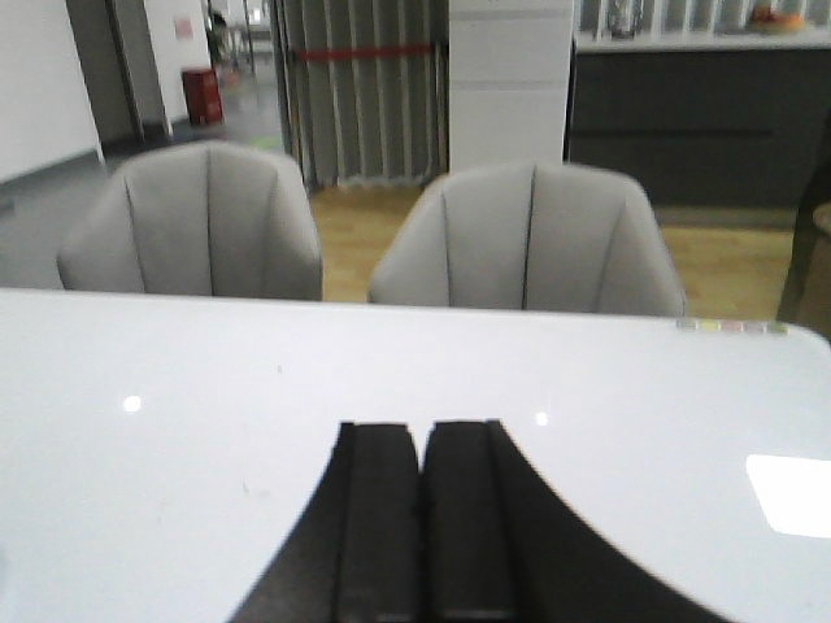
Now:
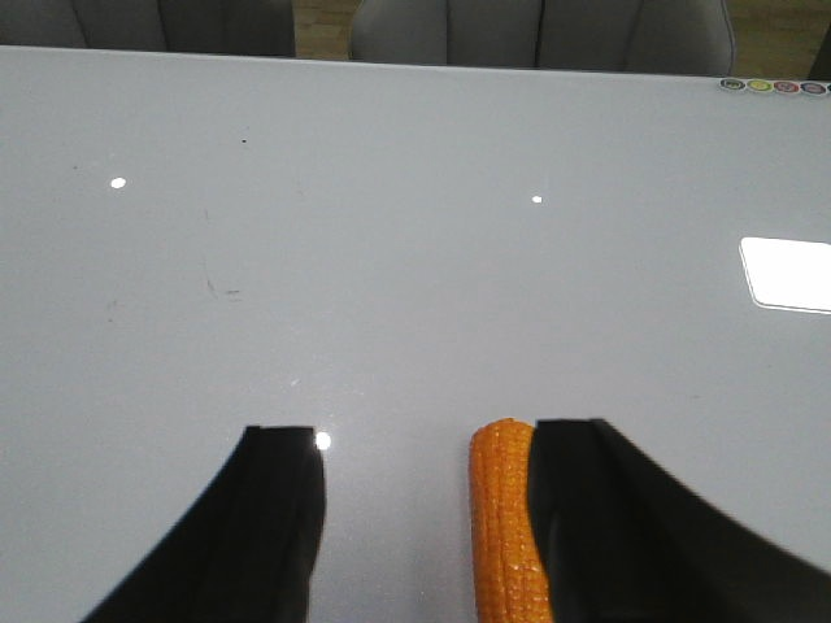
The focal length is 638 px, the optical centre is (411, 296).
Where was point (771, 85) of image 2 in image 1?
[719, 325]
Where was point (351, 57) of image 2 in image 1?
[369, 301]
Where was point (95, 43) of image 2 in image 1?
[152, 288]
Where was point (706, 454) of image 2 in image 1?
out of view
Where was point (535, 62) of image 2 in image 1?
[522, 305]
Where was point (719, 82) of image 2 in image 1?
[675, 323]
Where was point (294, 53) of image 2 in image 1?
[320, 297]
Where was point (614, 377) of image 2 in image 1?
hidden
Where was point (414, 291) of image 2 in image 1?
hidden
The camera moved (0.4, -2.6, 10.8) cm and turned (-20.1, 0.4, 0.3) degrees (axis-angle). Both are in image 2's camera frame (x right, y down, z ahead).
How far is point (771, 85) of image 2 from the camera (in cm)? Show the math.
Same point in image 1: (719, 325)
Lens distortion: small
Corrected for the turn = (719, 325) rotated by (20.1, -0.4, -0.3) degrees = (728, 93)
Parallax in x = 728 - 771 = -43 px
Pixels from centre = 728 - 411 = 317 px
Depth = (focal length × move right - pixels from centre × move ahead) / parallax = (638 × 0.4 - 317 × 10.8) / (-43) = (255.2 - 3423.6) / (-43) = -3168.4 / (-43) = 73.7 cm
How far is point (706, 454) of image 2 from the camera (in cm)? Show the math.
Same point in image 1: out of view, so can't triangulate
Depth by eye ≈ 40.3 cm
